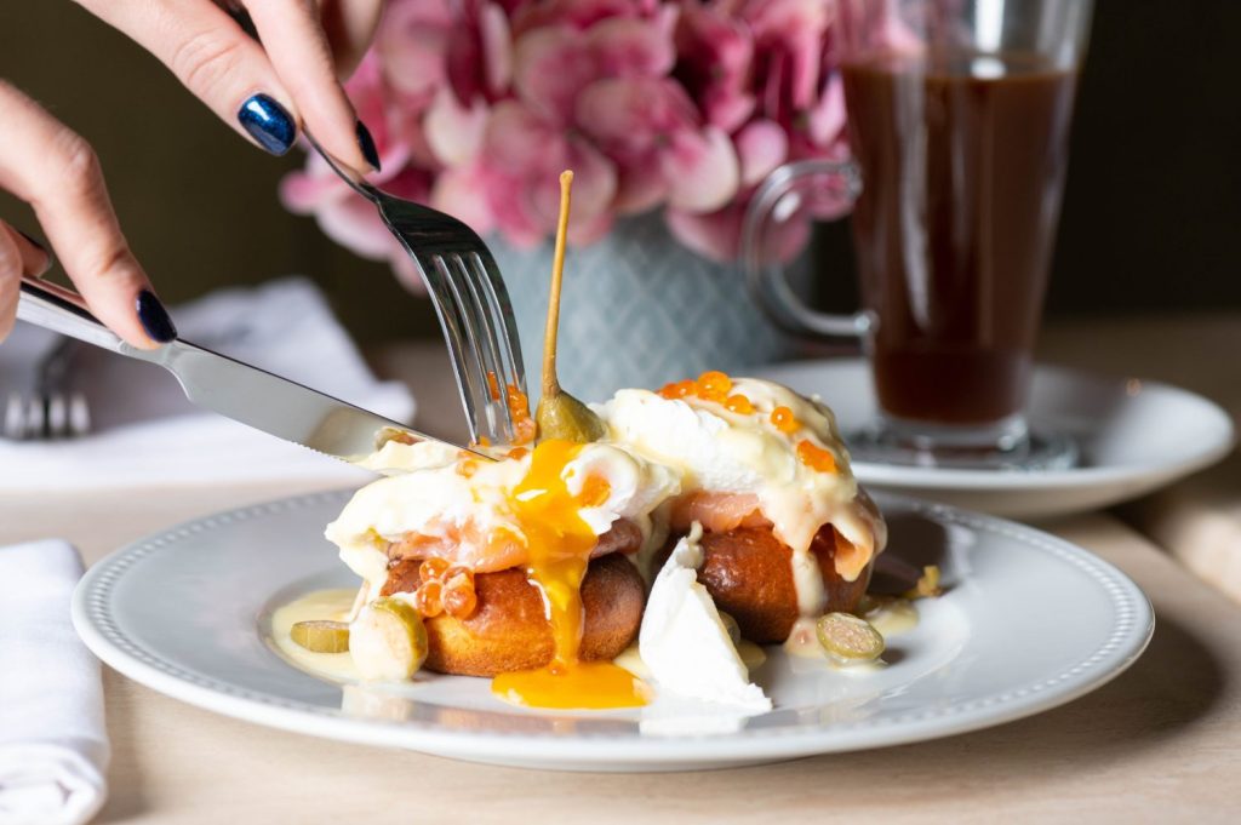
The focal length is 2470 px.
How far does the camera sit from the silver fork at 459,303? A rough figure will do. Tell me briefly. Its depth is about 24 in.
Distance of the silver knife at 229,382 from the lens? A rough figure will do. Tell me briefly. The silver knife at 229,382 sits about 22 in away.
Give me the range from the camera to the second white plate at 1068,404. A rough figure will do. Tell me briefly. Roughly 33 in.
